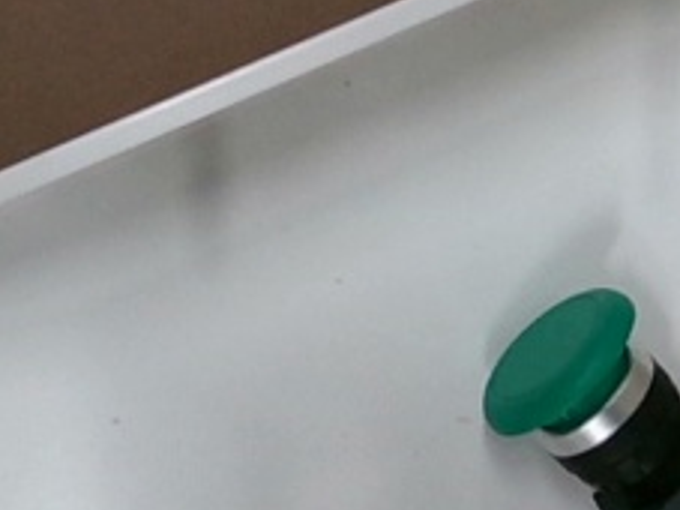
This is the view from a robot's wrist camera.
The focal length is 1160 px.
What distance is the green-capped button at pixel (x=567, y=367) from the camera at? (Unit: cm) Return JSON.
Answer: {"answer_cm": 22.9}
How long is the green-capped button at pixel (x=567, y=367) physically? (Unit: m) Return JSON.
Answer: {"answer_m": 0.038}
